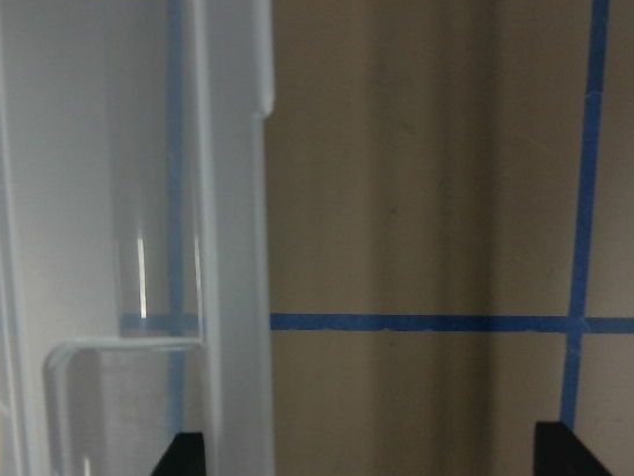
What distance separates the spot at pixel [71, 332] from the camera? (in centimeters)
31.2 centimetres, roughly.
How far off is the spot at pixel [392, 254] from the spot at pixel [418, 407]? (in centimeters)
Around 9.6 centimetres, point to point.
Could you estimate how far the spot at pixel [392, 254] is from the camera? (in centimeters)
The depth is 31.7 centimetres.
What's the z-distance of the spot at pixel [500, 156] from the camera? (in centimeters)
About 31.3 centimetres.
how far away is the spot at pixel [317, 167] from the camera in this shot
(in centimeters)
About 31.0 centimetres from the camera.
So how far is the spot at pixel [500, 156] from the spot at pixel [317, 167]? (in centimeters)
My estimate is 10.7 centimetres.
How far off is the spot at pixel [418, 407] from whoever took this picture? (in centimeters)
32.7 centimetres or so.
